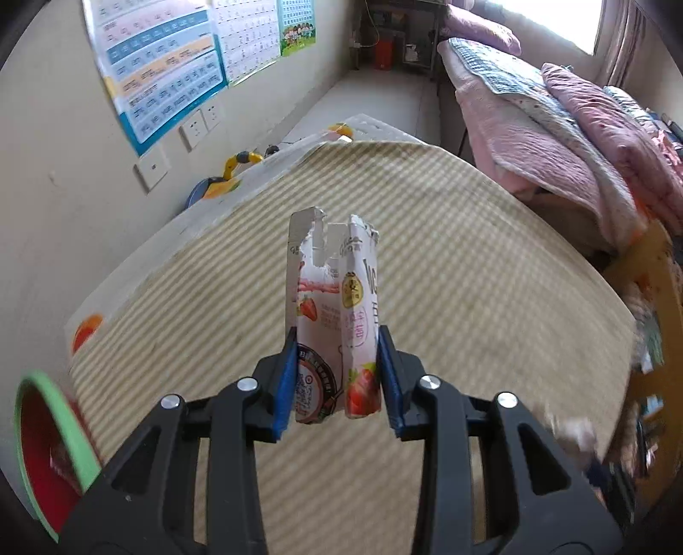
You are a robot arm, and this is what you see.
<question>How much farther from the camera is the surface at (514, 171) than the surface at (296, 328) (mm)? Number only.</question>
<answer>174</answer>
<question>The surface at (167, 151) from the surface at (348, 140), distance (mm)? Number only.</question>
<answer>517</answer>
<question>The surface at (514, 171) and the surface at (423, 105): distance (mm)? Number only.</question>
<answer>1406</answer>
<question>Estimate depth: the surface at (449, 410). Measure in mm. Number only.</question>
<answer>62</answer>
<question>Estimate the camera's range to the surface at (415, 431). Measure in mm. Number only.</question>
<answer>63</answer>
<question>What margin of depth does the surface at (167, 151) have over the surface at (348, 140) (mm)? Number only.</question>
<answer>216</answer>
